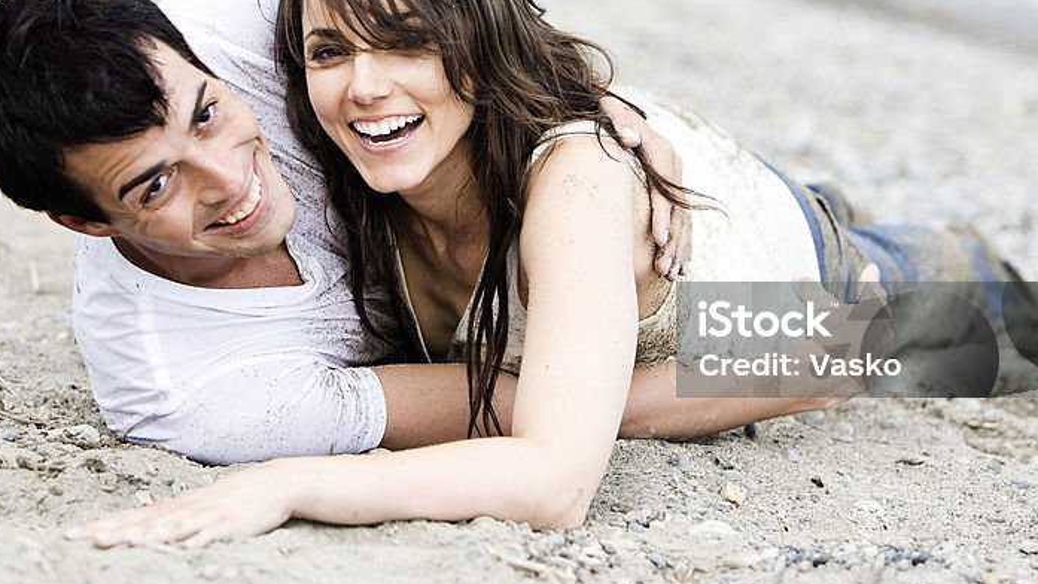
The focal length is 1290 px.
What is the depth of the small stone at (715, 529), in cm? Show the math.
Edges: (691, 527), (736, 533)
Actual size ≈ 11.6 cm
Size in pixels = sqrt((736 - 691)^2 + (533 - 527)^2) = 45 px
Depth = focal length * actual size / size in pixels = 1290 * 11.6 / 45 = 332.5 cm
